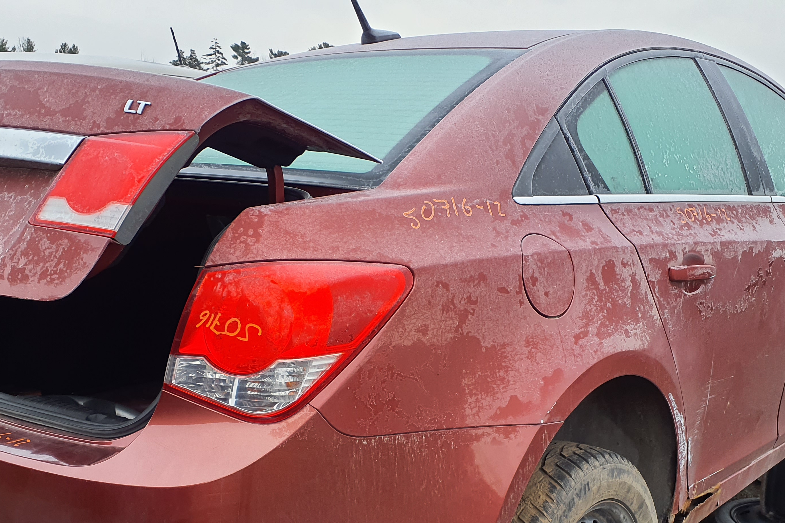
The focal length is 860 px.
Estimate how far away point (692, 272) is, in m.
1.896
